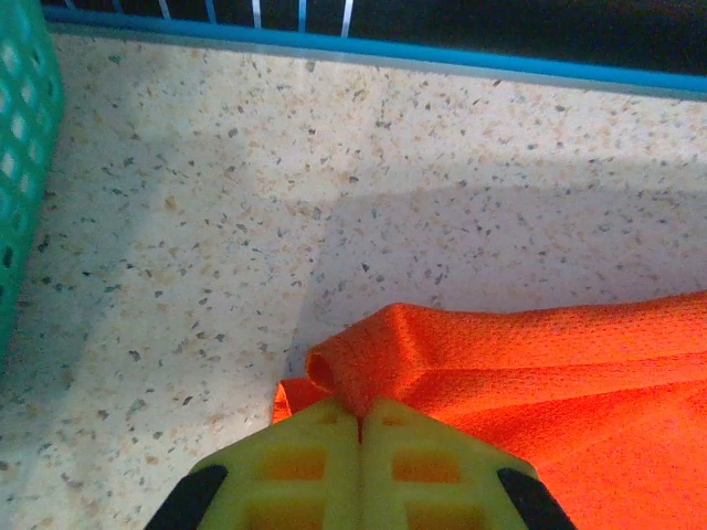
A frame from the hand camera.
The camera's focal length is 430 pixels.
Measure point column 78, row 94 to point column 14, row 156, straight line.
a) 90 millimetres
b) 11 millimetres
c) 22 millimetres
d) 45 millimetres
d
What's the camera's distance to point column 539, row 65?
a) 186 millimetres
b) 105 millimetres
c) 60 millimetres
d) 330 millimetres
a
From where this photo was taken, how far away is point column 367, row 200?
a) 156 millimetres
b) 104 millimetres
a
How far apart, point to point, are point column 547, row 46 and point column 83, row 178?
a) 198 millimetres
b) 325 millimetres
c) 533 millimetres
a
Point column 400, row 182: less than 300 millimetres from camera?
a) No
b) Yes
b
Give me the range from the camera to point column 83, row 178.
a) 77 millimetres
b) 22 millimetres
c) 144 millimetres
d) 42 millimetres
c
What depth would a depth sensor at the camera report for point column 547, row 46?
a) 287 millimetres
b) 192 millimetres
b
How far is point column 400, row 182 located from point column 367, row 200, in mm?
15 millimetres
